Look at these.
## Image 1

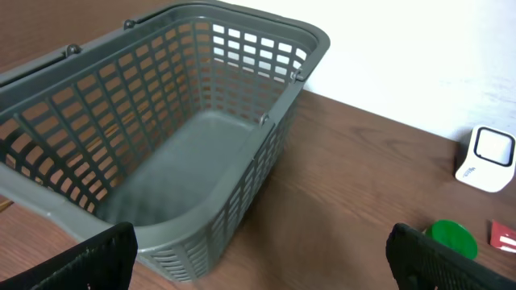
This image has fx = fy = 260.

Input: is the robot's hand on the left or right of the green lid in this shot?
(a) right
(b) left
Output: (b) left
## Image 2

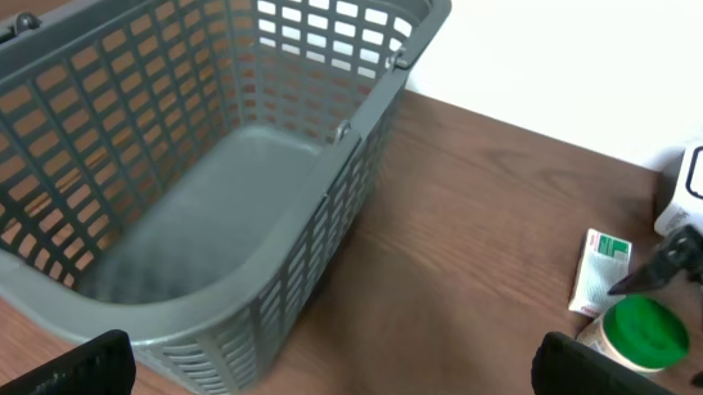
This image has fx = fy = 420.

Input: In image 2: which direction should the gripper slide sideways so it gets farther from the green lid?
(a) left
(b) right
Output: (a) left
